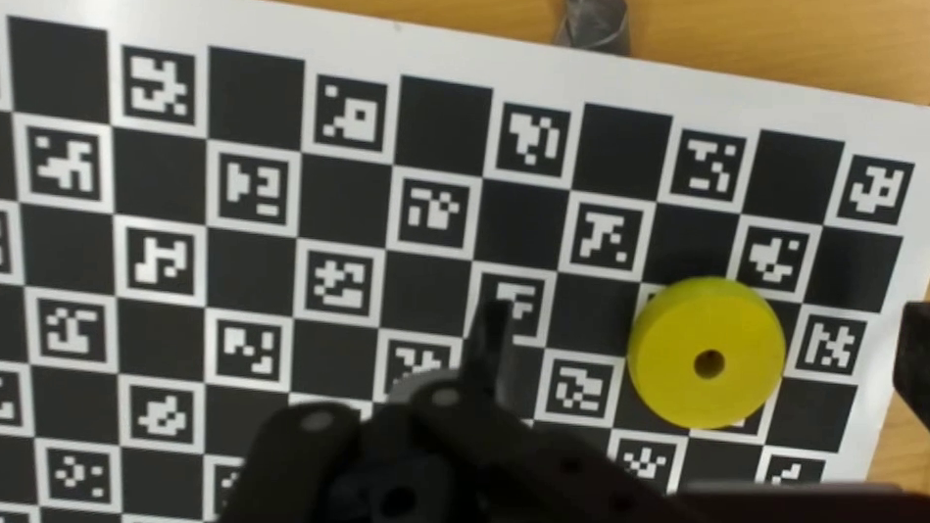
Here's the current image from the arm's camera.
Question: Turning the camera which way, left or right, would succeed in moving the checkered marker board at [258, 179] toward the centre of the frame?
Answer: left

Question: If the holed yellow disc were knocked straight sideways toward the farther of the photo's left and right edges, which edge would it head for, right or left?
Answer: left

